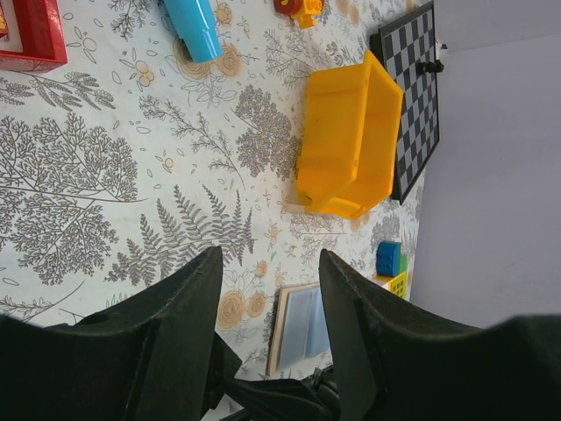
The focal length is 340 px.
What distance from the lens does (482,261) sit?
79.9 centimetres

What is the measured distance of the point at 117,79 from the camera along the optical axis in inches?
9.28

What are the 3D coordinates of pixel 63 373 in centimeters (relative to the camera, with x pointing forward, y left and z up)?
(4.3, 2.7, -2.0)

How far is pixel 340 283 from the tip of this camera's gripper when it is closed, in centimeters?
5.2

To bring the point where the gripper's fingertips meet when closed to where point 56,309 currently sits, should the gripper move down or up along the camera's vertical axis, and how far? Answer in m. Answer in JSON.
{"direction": "down", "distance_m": 0.043}

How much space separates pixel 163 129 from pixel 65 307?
14.4cm

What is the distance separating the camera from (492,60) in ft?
2.750

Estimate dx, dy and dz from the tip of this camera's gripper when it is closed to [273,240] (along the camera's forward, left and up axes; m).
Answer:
(0.241, -0.002, -0.013)

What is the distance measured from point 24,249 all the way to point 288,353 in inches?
12.51

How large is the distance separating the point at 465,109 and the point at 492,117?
0.068 metres

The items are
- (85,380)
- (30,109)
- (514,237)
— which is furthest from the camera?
(514,237)

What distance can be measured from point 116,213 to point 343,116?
9.96 inches

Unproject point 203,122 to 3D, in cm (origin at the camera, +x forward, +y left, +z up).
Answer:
(29.8, 6.1, 7.9)

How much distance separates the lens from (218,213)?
1.053 ft

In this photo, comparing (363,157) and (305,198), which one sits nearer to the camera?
(305,198)

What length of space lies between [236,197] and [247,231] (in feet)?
0.131

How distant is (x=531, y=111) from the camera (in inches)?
30.37

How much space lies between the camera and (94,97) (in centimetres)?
22.4

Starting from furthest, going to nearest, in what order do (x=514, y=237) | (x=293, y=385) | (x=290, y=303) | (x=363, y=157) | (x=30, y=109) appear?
(x=514, y=237)
(x=363, y=157)
(x=290, y=303)
(x=293, y=385)
(x=30, y=109)

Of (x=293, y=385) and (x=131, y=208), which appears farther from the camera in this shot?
(x=293, y=385)

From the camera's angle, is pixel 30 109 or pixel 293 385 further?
pixel 293 385

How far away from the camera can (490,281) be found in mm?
787

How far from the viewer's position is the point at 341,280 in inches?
4.09

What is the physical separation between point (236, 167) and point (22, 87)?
0.179m

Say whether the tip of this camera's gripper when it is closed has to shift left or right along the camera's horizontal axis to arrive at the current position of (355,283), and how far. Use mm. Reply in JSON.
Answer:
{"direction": "right", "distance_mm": 26}

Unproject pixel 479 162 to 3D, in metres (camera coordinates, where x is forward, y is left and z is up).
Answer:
(0.820, -0.494, 0.122)

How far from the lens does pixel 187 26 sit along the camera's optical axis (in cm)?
25.2
